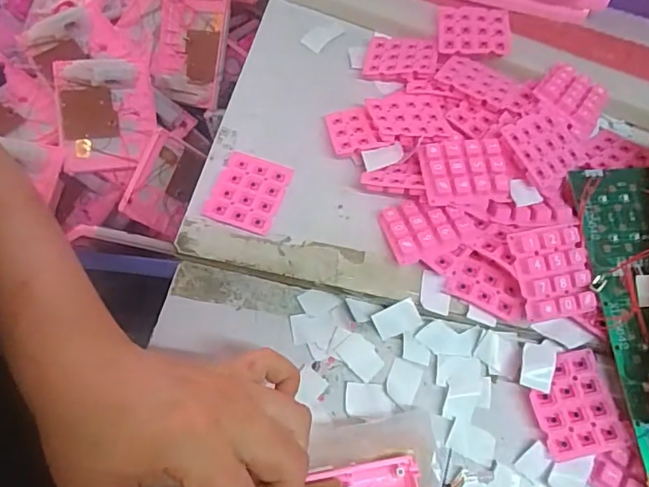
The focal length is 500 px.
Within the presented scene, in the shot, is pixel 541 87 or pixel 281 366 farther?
pixel 541 87

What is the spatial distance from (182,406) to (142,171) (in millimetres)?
554

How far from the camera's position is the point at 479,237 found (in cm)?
34.5

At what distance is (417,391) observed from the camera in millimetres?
332

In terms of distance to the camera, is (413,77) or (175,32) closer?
(413,77)

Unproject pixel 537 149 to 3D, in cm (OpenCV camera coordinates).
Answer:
(15.1, -6.7, 35.7)

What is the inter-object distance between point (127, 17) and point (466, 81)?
64.7cm

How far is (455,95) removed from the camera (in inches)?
15.78

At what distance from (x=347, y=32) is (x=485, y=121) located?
154 millimetres

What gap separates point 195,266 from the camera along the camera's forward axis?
361 millimetres

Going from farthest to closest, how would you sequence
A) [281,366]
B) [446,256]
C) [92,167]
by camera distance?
[92,167]
[446,256]
[281,366]

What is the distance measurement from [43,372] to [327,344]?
0.564 feet

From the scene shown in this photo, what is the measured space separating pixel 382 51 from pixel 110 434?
0.360m

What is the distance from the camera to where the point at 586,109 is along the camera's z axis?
37.8 centimetres

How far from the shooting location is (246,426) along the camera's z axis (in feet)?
0.766

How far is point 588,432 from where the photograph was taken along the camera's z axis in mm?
317

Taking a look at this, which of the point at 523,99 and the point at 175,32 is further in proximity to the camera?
the point at 175,32

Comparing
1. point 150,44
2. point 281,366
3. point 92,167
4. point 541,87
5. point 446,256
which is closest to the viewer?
point 281,366

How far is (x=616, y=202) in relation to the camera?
0.352 m

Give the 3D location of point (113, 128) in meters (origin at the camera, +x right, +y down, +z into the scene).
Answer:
(-0.308, -0.169, 0.723)

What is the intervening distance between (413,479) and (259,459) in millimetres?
94

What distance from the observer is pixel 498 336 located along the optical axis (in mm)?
346

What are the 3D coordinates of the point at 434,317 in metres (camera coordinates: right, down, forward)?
(0.074, 0.050, 0.342)
